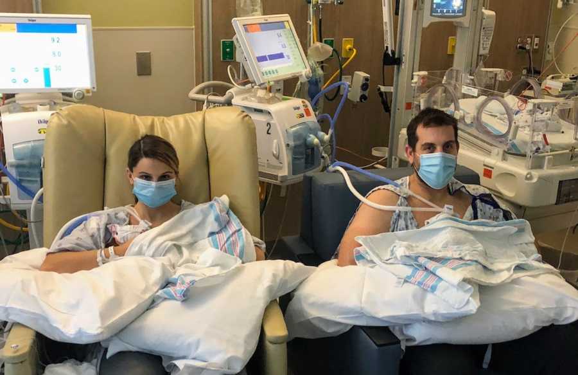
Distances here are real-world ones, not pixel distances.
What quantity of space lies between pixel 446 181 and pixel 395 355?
648 mm

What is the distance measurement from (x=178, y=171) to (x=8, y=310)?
0.73 metres

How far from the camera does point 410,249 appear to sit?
1651mm

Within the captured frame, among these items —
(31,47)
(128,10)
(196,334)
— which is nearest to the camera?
(196,334)

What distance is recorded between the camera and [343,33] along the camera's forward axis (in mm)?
3344

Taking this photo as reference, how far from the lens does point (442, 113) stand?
1908 mm

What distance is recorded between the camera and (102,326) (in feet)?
4.48

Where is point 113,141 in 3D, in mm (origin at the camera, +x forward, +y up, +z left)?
(1922, 157, 595)

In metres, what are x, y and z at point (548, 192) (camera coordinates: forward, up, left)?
(2.17, -0.02, -1.00)

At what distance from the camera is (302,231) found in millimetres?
2227

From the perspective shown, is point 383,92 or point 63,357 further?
point 383,92

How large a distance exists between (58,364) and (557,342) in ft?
4.46

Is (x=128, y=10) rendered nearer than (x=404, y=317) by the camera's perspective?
No

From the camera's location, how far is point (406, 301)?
59.3 inches

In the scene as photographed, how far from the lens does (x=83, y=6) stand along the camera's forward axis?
111 inches

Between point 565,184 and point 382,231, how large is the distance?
86 cm

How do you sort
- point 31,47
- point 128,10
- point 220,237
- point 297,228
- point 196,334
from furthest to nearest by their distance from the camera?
point 297,228 > point 128,10 > point 31,47 > point 220,237 > point 196,334

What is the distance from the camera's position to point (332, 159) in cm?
281

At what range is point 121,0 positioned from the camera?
9.48ft

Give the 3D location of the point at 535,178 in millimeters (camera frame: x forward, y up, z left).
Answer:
(2145, 34, -937)

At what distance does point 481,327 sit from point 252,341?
0.62 metres

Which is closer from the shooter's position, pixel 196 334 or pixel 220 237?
pixel 196 334

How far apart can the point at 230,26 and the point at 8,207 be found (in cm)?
143
